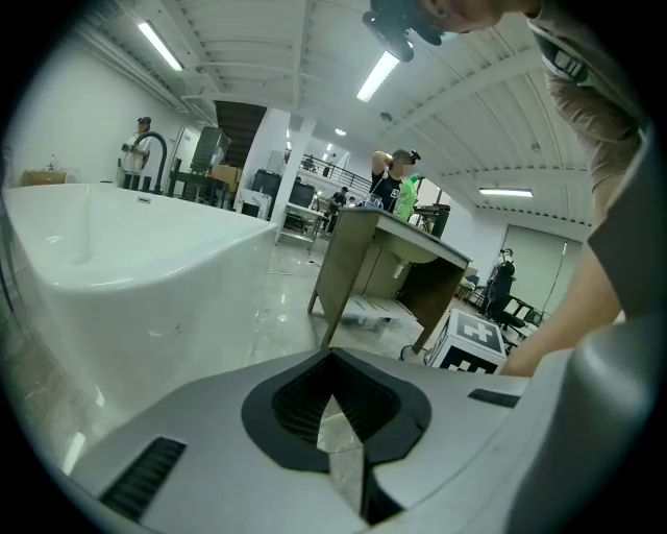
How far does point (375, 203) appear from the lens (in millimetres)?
751

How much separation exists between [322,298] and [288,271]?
872 mm

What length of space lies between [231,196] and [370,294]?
281.1 centimetres

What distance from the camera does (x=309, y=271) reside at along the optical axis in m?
1.76

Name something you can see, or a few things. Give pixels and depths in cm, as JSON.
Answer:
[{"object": "wooden cabinet", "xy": [387, 270], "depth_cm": 111.6}]

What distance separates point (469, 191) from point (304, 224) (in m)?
4.06

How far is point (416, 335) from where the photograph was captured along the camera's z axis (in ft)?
3.77

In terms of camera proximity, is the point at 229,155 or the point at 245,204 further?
the point at 229,155

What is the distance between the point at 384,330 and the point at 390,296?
0.863 feet

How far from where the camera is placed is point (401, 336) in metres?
1.09

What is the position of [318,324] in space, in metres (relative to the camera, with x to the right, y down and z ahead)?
(-0.100, 0.365, 0.953)

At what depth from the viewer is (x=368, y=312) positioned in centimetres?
89.0

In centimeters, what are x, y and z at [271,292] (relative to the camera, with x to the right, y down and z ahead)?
(-46.9, 19.2, 111.9)

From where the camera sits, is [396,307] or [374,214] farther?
[396,307]

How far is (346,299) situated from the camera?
613mm

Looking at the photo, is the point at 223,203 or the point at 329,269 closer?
the point at 329,269

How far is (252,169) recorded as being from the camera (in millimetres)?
2448

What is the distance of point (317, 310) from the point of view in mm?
1105
